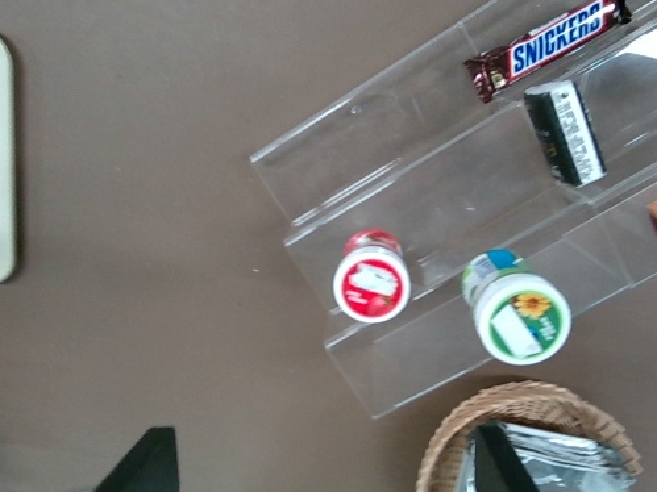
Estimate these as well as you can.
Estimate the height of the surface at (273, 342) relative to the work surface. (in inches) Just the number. 0
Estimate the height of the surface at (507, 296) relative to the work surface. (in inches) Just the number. 9
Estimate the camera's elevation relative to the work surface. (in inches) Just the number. 20
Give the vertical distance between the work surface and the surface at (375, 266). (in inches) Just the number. 7
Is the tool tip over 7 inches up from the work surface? Yes.
